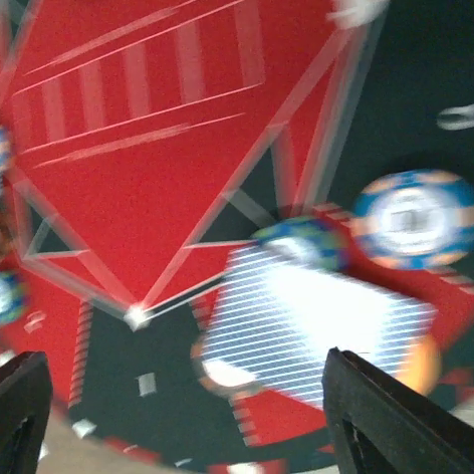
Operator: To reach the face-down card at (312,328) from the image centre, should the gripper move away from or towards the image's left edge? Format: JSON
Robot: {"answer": "away from"}
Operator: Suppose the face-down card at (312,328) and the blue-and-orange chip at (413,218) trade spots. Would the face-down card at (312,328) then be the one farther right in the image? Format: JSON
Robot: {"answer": "yes"}
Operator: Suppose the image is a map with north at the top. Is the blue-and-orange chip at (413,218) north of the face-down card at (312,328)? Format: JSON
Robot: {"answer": "yes"}
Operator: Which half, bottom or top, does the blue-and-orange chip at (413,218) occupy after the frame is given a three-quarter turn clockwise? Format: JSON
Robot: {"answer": "top"}
